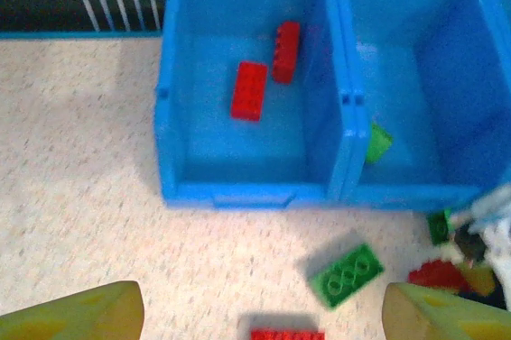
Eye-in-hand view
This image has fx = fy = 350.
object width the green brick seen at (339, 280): 0.030m
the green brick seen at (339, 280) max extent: 0.066m
